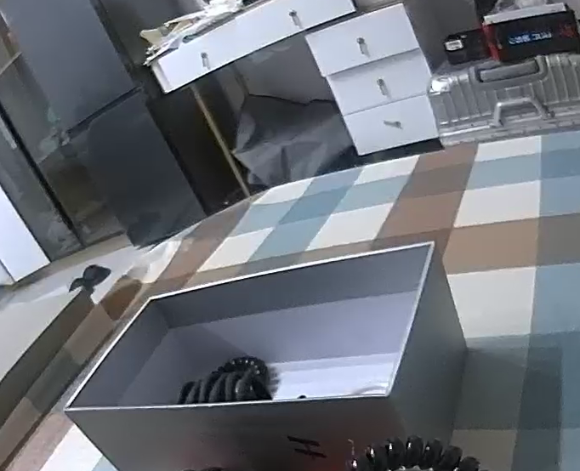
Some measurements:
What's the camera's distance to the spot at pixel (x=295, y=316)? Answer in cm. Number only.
28.5
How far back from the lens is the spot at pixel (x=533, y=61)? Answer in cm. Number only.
117.7
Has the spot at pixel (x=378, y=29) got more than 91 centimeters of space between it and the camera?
Yep
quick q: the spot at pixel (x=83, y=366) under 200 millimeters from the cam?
Nope
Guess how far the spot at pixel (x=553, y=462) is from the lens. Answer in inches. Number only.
6.7
